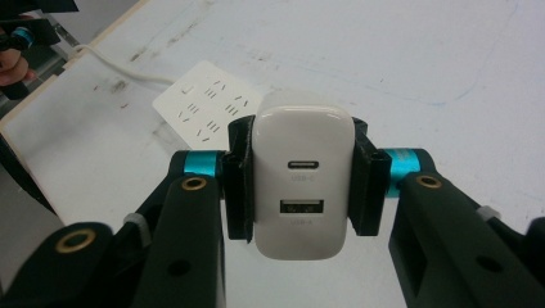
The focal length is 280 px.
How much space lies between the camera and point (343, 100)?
0.279 meters

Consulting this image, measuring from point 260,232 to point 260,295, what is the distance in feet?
0.434

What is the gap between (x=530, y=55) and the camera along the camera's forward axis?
238 mm

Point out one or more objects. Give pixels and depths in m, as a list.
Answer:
- charger [305, 181]: 0.096 m

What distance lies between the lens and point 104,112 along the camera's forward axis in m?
0.402

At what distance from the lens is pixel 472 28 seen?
0.272 m

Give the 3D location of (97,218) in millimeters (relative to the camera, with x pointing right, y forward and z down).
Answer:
(-188, 299, 69)

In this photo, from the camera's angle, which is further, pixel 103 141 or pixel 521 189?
pixel 103 141

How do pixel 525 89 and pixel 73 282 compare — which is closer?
pixel 73 282

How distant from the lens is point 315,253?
0.345 feet

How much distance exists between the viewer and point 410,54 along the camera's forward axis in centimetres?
28.1

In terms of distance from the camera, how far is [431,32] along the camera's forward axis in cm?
28.6

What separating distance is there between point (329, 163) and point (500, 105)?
0.708 ft

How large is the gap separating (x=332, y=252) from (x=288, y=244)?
0.66 inches

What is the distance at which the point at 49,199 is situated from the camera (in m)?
0.341

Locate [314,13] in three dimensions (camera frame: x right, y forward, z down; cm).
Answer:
(5.7, 36.8, -18.7)

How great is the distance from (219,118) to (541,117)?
10.45 inches

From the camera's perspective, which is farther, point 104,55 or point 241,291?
point 104,55
